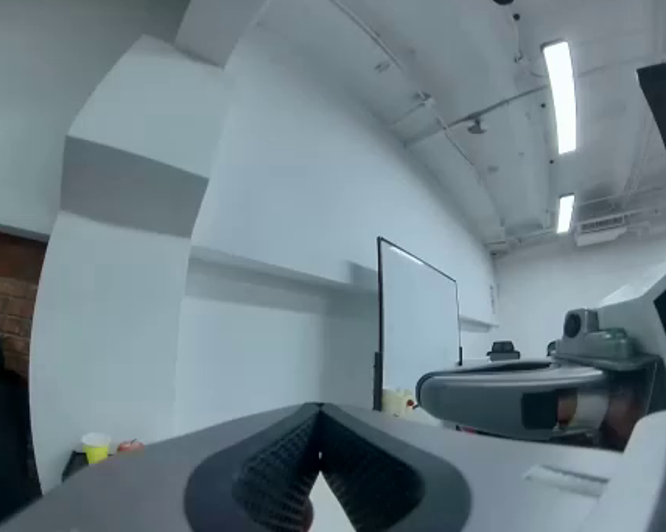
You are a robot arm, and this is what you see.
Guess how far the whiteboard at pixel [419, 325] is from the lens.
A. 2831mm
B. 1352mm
B. 1352mm
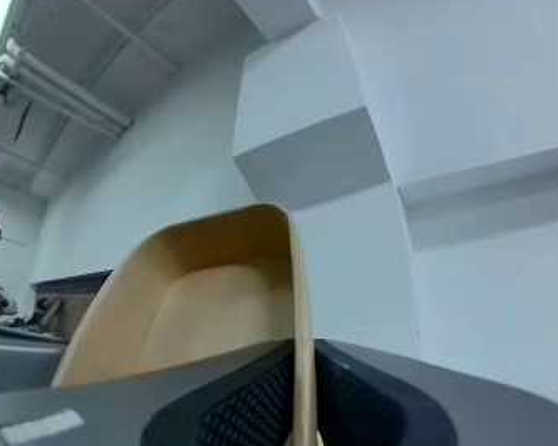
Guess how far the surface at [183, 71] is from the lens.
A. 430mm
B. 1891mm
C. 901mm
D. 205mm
B. 1891mm
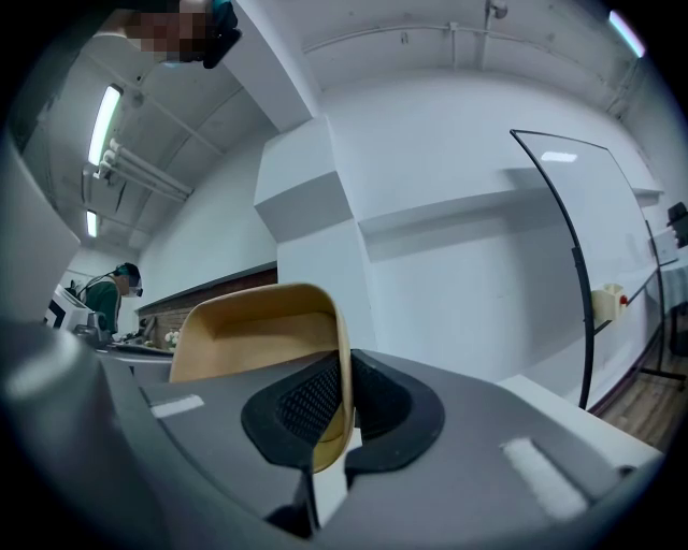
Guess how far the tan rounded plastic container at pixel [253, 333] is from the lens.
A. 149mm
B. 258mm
A. 149mm
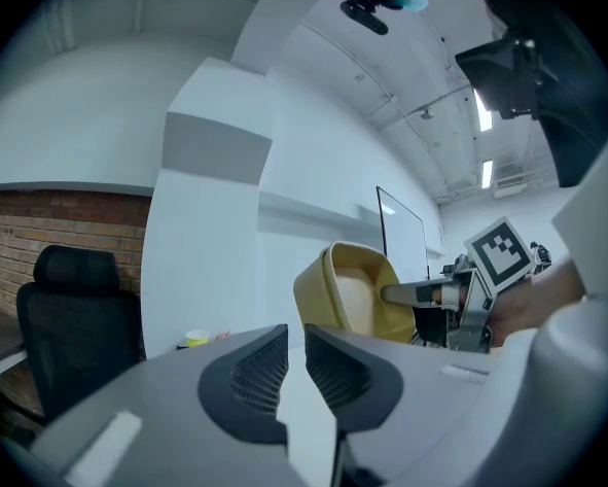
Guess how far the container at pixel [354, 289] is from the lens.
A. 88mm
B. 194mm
B. 194mm
